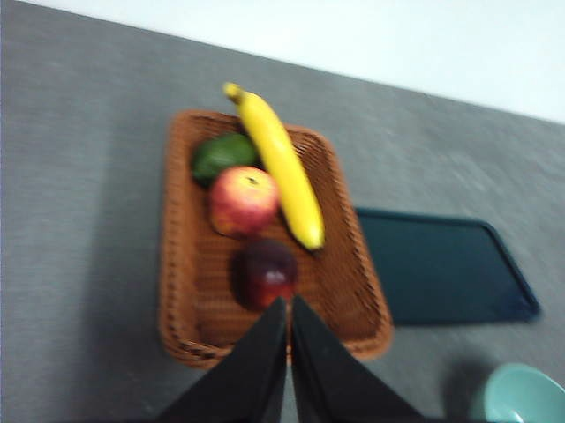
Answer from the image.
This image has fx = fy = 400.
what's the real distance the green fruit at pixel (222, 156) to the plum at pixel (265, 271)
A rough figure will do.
~15 cm

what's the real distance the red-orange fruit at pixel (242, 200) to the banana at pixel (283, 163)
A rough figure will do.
~8 cm

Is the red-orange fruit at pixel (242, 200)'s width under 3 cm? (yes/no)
no

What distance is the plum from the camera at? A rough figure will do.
~34 cm

